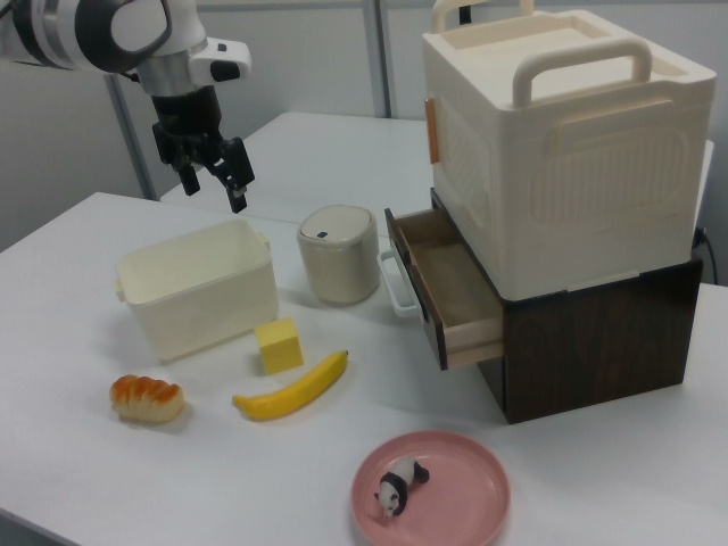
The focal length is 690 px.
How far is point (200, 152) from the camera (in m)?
0.855
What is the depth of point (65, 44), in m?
0.672
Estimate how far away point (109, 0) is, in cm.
66.0
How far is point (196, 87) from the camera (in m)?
0.793
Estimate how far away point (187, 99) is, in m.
0.807
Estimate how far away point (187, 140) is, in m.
0.867
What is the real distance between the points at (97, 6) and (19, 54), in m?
0.125
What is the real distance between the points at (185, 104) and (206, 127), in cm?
3.9
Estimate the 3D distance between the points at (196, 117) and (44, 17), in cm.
19.5
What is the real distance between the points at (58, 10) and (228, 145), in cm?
23.3
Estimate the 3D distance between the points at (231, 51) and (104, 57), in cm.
16.4
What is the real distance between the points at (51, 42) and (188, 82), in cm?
15.0
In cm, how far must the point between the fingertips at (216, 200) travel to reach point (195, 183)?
4.6
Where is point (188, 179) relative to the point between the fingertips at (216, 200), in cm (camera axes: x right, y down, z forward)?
-4.0, -3.0, 0.6
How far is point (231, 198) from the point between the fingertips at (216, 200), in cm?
5.5
